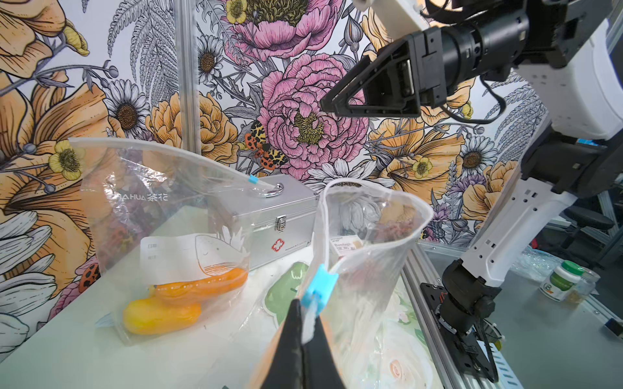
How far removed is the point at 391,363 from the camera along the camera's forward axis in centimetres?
41.4

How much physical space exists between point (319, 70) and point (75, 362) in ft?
2.44

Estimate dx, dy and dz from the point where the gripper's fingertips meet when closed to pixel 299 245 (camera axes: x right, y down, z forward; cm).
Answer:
(-1.7, 10.5, 53.3)

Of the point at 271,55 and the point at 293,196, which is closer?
the point at 293,196

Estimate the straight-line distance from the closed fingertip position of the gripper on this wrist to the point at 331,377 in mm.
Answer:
38

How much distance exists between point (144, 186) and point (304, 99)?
0.47 metres

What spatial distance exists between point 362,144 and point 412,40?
50.5 cm

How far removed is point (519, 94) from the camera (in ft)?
1.95

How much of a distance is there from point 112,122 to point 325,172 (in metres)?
0.55

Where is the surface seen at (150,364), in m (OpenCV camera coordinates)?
(-0.250, 0.268, 0.353)

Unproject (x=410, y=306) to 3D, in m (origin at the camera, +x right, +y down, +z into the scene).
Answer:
(0.258, 0.270, 0.534)

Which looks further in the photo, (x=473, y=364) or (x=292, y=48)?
(x=292, y=48)

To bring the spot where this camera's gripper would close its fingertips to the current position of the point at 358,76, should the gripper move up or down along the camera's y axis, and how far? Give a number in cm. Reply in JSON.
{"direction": "up", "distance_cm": 15.1}

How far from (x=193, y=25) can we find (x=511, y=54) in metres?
0.69

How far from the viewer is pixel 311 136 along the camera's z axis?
2.259ft

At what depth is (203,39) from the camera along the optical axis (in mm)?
608

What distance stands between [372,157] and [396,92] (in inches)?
19.79

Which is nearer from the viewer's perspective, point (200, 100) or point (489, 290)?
point (489, 290)

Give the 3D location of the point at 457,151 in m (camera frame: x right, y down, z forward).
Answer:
(0.465, -0.106, 0.667)

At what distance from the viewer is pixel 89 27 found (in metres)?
0.37

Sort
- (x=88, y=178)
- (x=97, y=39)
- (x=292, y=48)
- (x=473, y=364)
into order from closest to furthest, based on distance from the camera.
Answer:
(x=88, y=178) → (x=97, y=39) → (x=473, y=364) → (x=292, y=48)

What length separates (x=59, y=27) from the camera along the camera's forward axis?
13.04 inches

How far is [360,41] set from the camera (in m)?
0.58

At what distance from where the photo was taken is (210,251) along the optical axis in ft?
1.24

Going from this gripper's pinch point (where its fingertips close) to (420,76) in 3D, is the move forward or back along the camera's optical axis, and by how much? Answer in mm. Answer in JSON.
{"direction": "forward", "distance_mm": 102}

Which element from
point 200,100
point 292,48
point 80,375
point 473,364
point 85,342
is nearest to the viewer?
point 80,375

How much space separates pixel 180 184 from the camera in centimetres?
33.7
